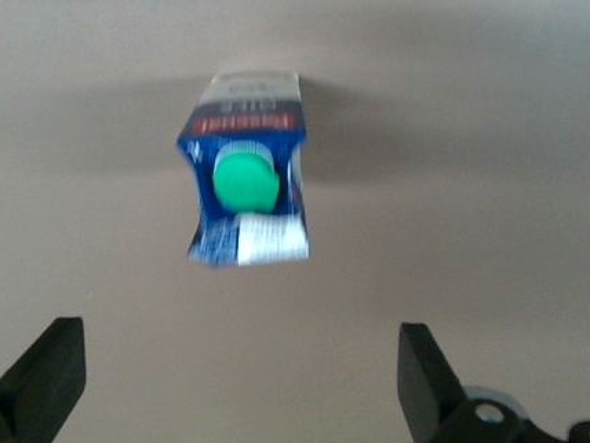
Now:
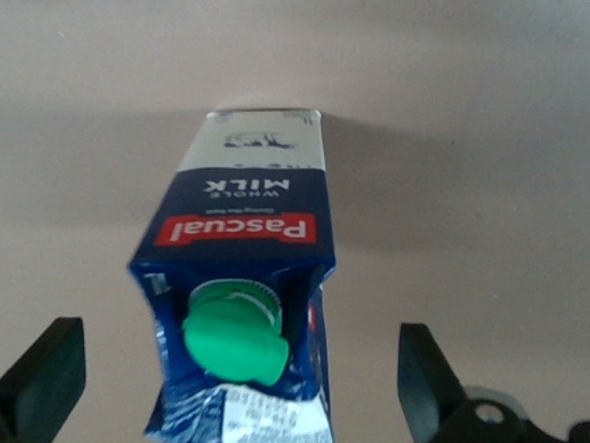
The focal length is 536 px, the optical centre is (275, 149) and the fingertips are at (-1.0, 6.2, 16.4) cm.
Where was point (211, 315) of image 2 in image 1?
[230, 167]
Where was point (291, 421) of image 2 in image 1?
[282, 234]
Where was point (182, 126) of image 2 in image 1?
[192, 89]
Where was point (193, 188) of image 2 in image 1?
[211, 108]
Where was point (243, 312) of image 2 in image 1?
[250, 163]
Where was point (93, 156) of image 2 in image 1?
[123, 115]
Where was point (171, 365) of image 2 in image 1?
[204, 205]
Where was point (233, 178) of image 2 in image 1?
[238, 102]
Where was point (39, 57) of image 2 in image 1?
[82, 39]
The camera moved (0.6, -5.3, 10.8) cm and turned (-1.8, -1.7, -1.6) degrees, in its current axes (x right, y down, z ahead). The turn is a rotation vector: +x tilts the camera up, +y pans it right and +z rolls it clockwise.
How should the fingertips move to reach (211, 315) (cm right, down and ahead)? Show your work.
Same point in image 1: (230, 167)
Lens distortion: small
With the camera's turn undone = (230, 167) rotated by (1.8, 1.7, 1.6) degrees = (246, 149)
Shift in y = 149 - 315 = -166 px
Pixels from centre = 149 - 149 = 0 px
Depth = (focal length * move down - pixels from centre * move ahead) / shift = (536 * (-5.3) - 0 * 10.8) / (-166) = (-2840.8 - 0) / (-166) = -2840.8 / (-166) = 17.1 cm
Right of the camera = (x - centre x) * depth / focal length = (211 - 275) * 17.1 / 536 = -2.0 cm
Down from the camera = (y - centre y) * depth / focal length = (315 - 149) * 17.1 / 536 = 5.3 cm
From the fingertips = (right, down, depth) - fingertips = (-2.0, 5.3, 17.1) - (-1.0, 6.2, 16.4) = (-1.0, -0.9, 0.7) cm
Would closing now pinch that exact spot? maybe
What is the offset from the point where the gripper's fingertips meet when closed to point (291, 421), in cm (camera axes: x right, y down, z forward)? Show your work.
Same point in image 1: (282, 234)
Lens distortion: small
With the camera's turn undone = (282, 234) rotated by (1.8, 1.7, 1.6) degrees = (296, 217)
Shift in y = 217 - 421 = -204 px
Pixels from centre = 217 - 149 = 68 px
Depth = (focal length * move down - pixels from centre * move ahead) / shift = (536 * (-5.3) - 68 * 10.8) / (-204) = (-2840.8 - 734.4) / (-204) = -3575.2 / (-204) = 17.5 cm
Right of the camera = (x - centre x) * depth / focal length = (291 - 275) * 17.5 / 536 = 0.5 cm
Down from the camera = (y - centre y) * depth / focal length = (421 - 149) * 17.5 / 536 = 8.9 cm
From the fingertips = (right, down, depth) - fingertips = (0.5, 8.9, 17.5) - (-1.0, 6.2, 16.4) = (1.5, 2.7, 1.1) cm
Would closing now pinch that exact spot? no
